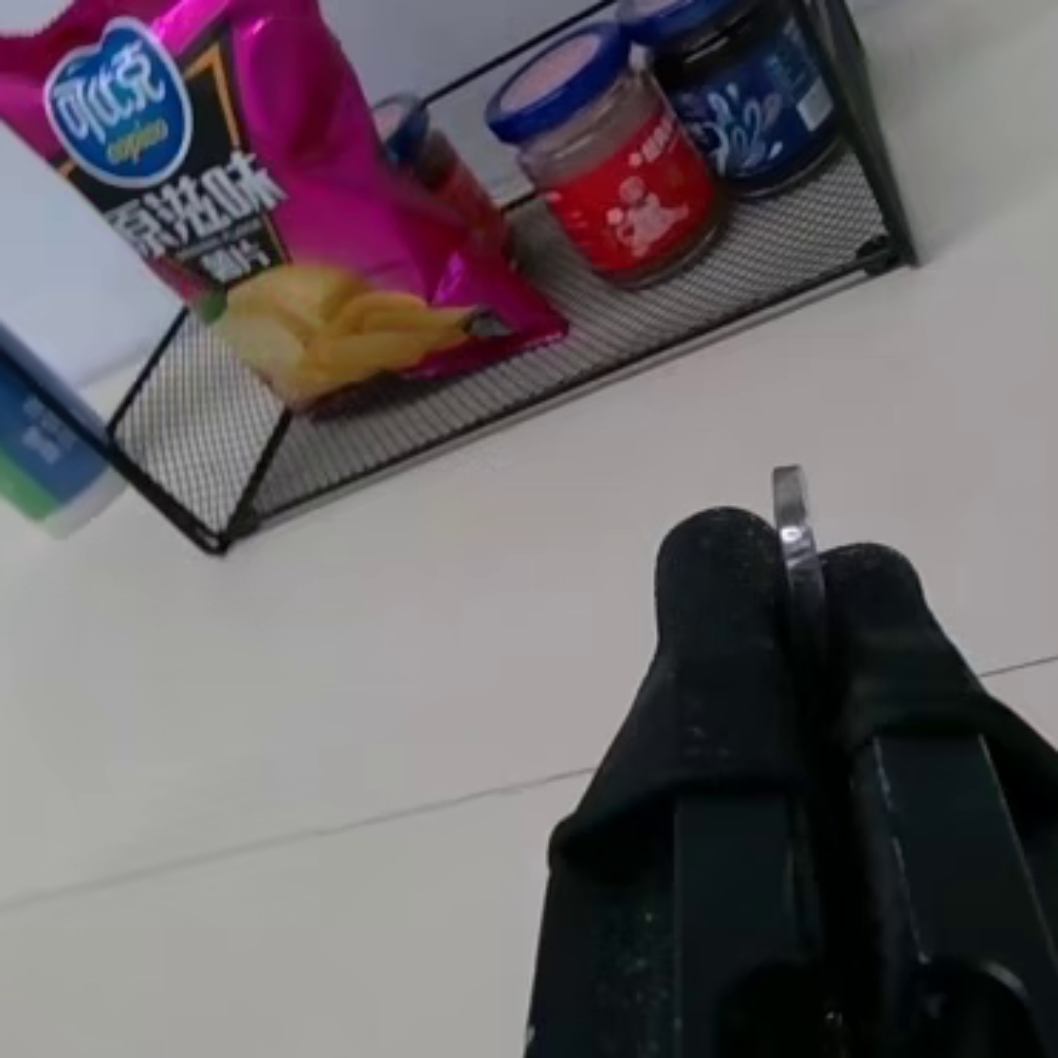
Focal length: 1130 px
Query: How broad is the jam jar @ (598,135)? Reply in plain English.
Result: The breadth of the jam jar @ (598,135) is about 5.5cm.
